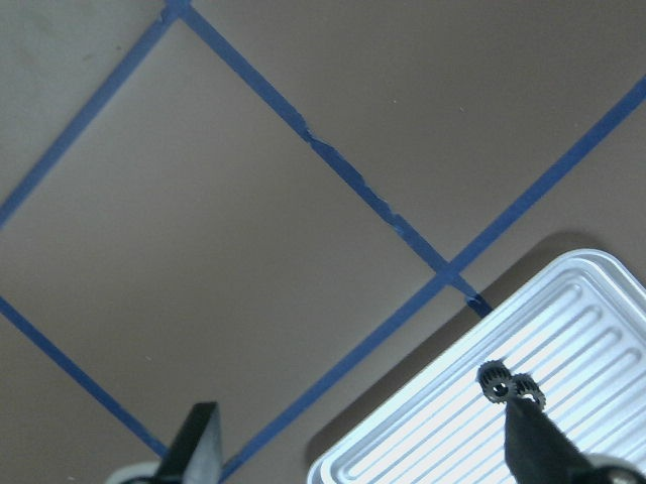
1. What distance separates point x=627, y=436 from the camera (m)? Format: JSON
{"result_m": 0.31}
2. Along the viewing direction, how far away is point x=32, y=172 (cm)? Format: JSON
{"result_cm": 31}
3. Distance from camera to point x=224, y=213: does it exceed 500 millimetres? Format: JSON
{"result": false}
